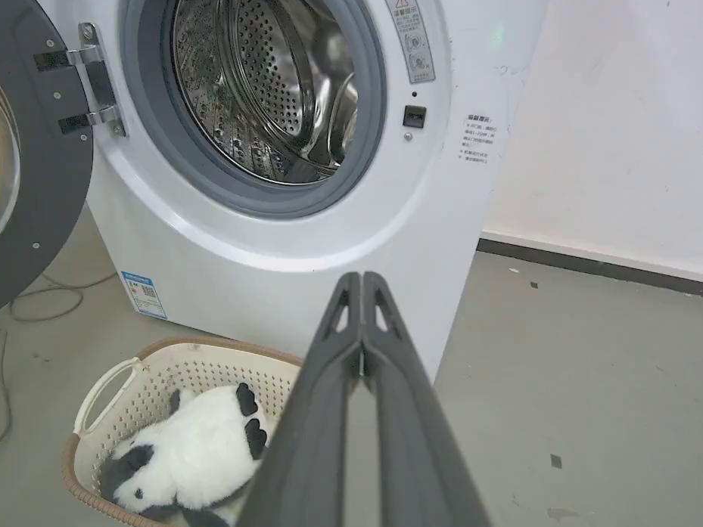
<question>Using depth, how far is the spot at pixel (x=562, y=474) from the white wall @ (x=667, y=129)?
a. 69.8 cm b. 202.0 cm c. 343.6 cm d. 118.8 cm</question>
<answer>a</answer>
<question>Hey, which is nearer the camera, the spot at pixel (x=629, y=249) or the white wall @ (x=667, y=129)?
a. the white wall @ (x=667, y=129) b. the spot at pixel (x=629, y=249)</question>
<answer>a</answer>
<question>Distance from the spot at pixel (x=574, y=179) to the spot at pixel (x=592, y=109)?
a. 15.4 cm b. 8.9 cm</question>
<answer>a</answer>
